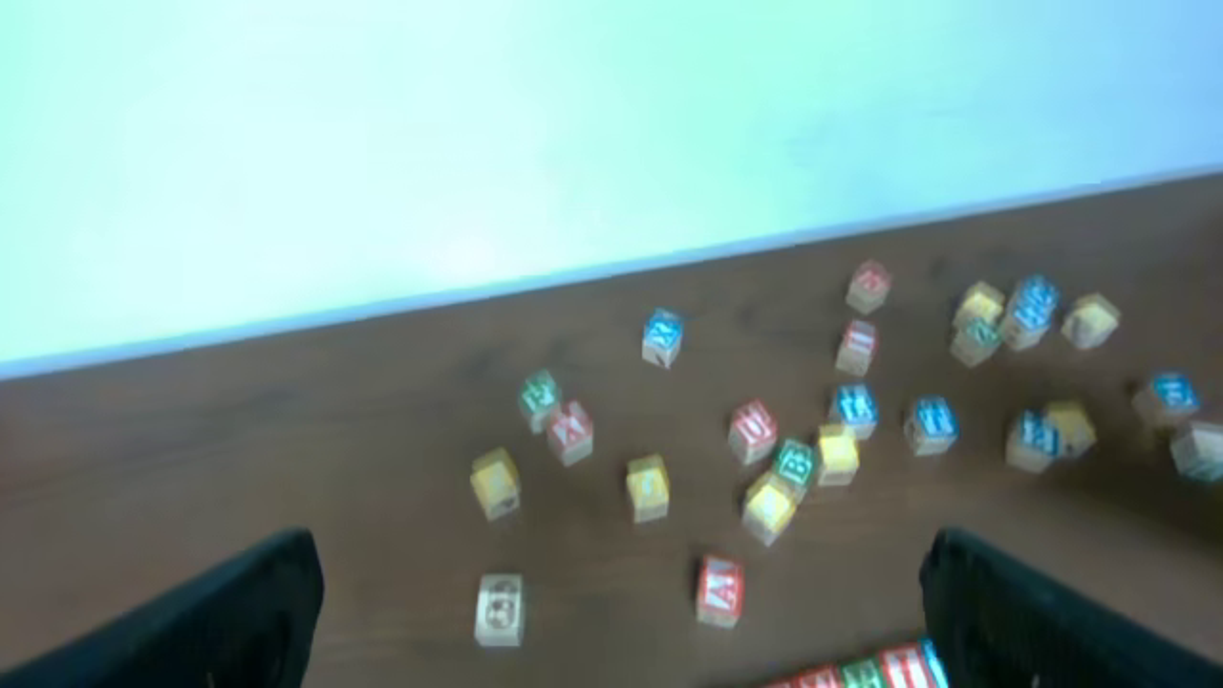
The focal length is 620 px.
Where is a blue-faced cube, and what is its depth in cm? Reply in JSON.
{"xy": [664, 327], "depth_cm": 61.9}
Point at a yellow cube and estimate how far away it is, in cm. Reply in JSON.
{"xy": [493, 474], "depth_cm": 51.6}
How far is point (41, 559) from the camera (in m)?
0.504
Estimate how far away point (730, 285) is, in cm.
70.2
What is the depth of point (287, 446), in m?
0.572
